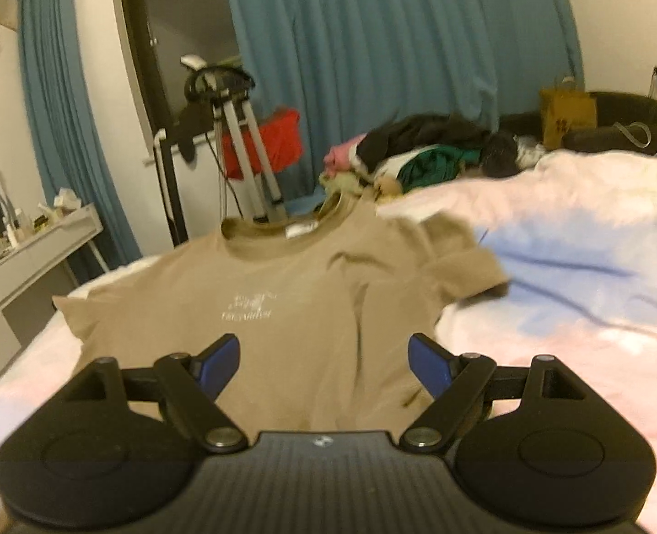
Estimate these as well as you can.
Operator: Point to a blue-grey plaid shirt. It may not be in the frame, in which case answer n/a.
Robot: n/a
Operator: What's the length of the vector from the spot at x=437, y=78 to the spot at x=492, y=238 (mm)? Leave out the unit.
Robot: 1064
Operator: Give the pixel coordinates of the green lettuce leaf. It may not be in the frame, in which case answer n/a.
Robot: n/a
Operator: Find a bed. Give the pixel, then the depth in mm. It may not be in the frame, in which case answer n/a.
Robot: x=571, y=294, 274mm
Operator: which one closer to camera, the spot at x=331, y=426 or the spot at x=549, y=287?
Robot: spot at x=331, y=426
